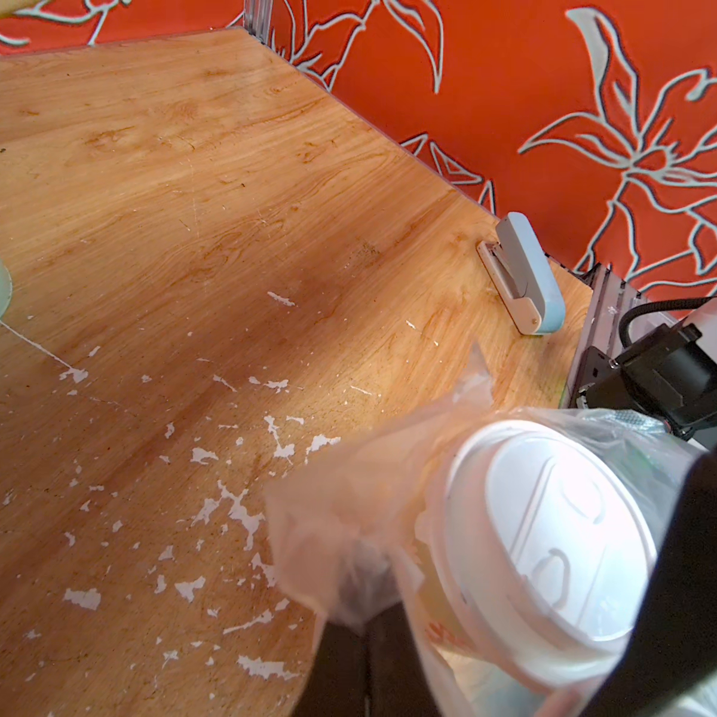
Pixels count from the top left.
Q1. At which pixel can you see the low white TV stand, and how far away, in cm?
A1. I can't answer that: there isn't a low white TV stand in the photo.

